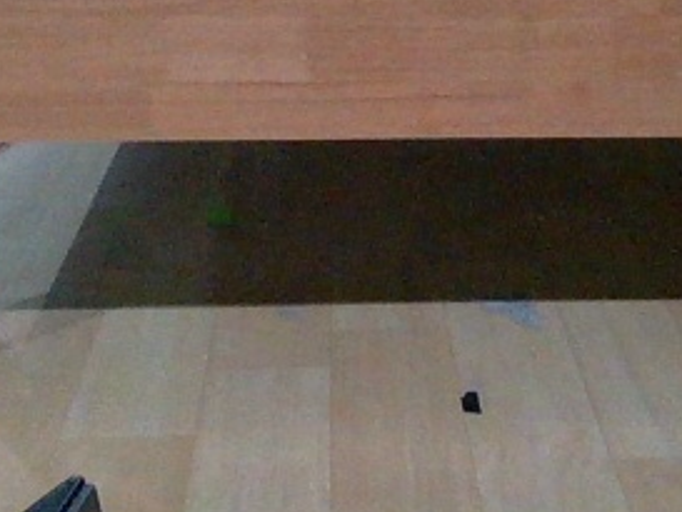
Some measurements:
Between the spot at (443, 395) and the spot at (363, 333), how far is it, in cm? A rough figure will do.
~13 centimeters
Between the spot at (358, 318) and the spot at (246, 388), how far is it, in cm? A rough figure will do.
~17 centimeters
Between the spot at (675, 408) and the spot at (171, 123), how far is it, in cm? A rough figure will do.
~55 centimeters
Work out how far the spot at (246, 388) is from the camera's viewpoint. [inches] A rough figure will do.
Maybe 39 inches.
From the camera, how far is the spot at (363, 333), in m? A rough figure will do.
The depth is 1.07 meters.
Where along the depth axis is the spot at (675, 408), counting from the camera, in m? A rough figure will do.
Maybe 0.95 meters.
